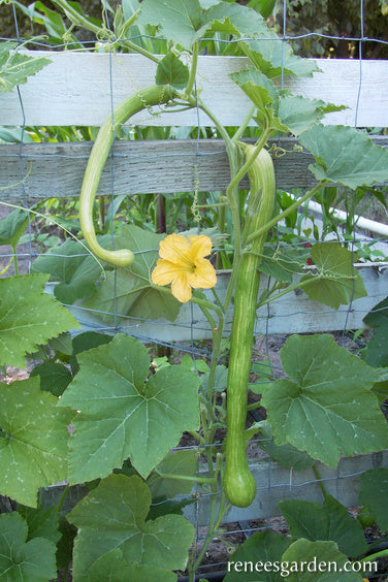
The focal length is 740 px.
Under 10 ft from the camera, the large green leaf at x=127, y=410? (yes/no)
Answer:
Yes
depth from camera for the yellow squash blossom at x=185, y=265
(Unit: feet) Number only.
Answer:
4.2
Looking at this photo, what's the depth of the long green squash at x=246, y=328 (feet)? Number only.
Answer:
4.4
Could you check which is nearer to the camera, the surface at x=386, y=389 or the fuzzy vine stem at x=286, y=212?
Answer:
fuzzy vine stem at x=286, y=212
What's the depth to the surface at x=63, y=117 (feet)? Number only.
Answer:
4.3
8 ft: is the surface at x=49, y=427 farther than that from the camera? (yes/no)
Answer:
No
